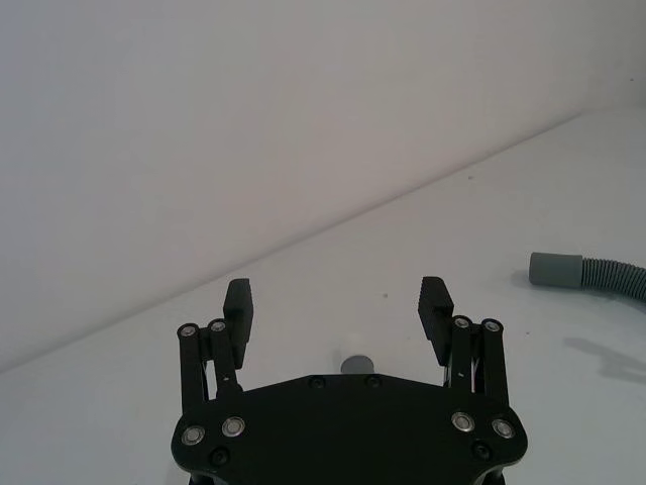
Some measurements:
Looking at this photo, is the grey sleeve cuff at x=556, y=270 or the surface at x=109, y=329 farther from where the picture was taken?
surface at x=109, y=329
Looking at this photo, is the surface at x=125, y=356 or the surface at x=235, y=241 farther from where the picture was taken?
surface at x=235, y=241
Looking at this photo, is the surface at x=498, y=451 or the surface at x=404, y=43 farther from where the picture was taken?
surface at x=404, y=43
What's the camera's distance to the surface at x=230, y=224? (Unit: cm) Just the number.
46
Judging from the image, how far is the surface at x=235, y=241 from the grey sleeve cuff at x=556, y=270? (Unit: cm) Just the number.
34
